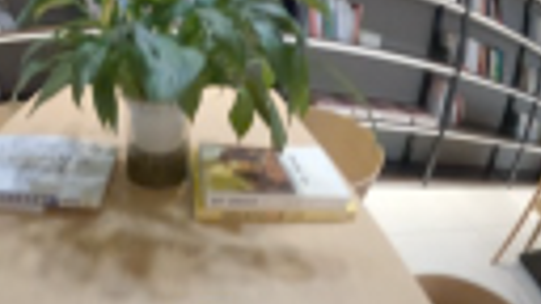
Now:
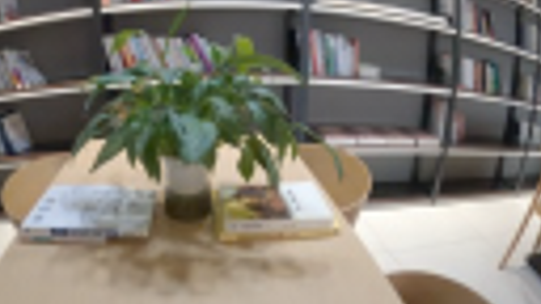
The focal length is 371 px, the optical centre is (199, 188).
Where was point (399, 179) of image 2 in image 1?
[390, 157]
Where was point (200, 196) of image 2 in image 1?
[174, 155]
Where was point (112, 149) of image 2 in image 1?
[57, 83]
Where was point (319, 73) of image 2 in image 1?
[316, 35]
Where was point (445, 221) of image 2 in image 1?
[437, 206]
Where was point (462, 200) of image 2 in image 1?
[454, 186]
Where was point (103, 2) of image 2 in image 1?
out of view
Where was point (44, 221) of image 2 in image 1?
out of view
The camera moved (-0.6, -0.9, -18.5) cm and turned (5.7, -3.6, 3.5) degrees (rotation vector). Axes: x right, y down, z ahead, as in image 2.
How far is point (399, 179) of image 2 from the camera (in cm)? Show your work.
In image 1: (390, 157)
Lens distortion: too large to triangulate
Depth ≈ 249.5 cm
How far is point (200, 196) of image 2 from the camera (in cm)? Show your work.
In image 1: (174, 155)
Lens distortion: small
Corrected for the turn = (174, 155) rotated by (-5.7, 3.6, -3.5) degrees = (197, 193)
Shift in x = 197 - 200 = -3 px, too small to triangulate
Depth ≈ 73.0 cm
